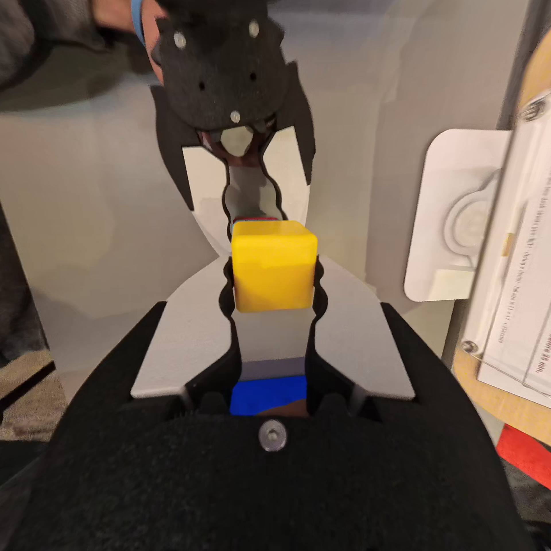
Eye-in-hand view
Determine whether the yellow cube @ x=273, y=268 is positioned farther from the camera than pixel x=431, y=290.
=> no
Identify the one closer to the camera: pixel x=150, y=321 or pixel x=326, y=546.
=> pixel x=326, y=546
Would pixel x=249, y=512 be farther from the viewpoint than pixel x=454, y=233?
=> no
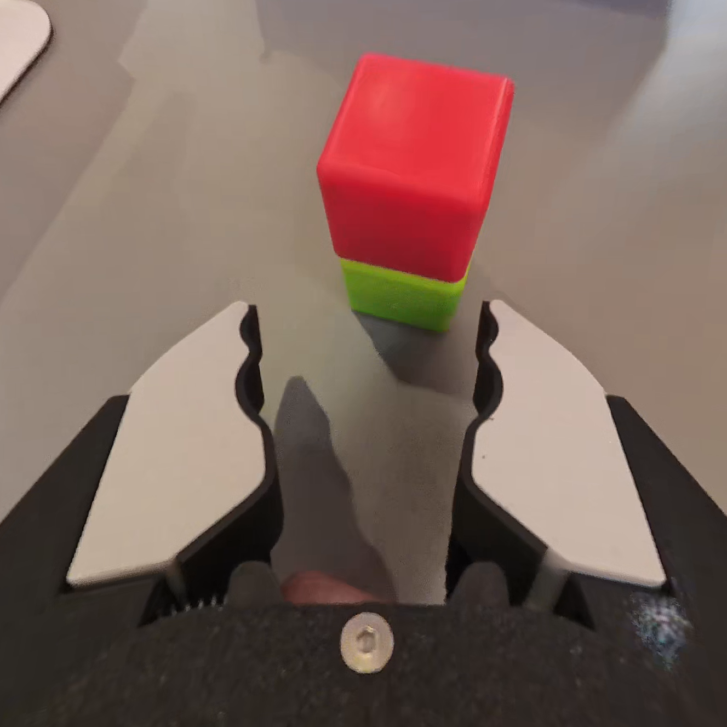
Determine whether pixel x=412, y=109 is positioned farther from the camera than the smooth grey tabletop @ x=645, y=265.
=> no
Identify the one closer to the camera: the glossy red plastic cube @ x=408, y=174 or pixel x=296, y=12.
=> glossy red plastic cube @ x=408, y=174
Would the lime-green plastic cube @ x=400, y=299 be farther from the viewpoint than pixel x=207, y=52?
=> no
